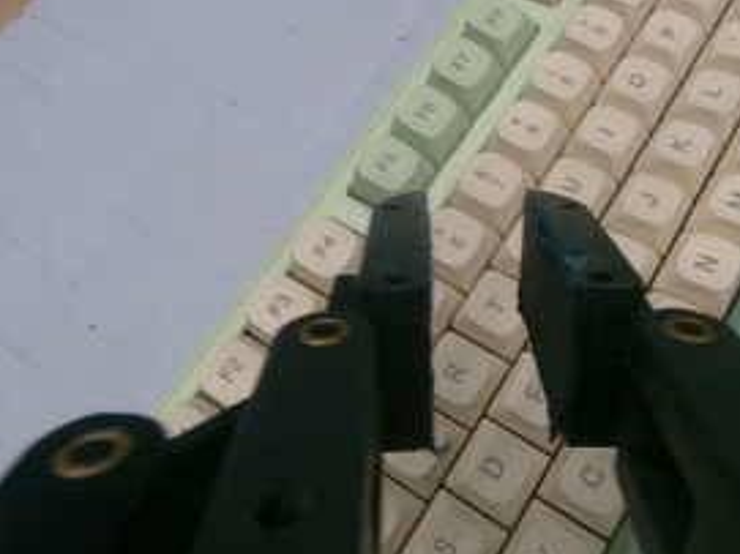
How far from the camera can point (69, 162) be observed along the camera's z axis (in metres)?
0.261

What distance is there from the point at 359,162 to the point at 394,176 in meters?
0.010

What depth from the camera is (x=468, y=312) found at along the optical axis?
142 millimetres

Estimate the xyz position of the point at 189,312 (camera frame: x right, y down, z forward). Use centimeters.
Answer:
(-6.0, 1.2, 20.9)

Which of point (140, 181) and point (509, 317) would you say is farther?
point (140, 181)

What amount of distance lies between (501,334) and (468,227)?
0.029m

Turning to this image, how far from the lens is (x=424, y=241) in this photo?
0.093 meters

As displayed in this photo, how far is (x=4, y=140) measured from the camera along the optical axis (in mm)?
279

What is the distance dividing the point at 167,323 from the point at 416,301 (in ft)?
0.489

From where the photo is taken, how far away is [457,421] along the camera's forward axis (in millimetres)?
136

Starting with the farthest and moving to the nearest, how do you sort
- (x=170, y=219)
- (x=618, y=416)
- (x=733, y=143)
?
(x=170, y=219) > (x=733, y=143) > (x=618, y=416)

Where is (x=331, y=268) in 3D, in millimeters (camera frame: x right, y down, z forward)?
(-9, -2, 153)

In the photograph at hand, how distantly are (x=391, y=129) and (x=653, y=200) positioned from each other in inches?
2.86

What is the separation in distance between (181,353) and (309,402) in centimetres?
14.6

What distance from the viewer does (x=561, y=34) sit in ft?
0.552

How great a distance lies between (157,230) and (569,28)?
0.521 feet

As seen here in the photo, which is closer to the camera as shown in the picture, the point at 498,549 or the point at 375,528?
the point at 375,528

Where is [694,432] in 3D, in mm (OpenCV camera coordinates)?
(34, 16, 58)

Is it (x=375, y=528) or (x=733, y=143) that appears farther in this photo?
(x=733, y=143)

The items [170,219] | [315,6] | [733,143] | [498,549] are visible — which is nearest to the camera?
[498,549]

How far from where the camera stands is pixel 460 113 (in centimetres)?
16.4

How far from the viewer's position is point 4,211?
259 mm

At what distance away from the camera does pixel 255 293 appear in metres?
0.156
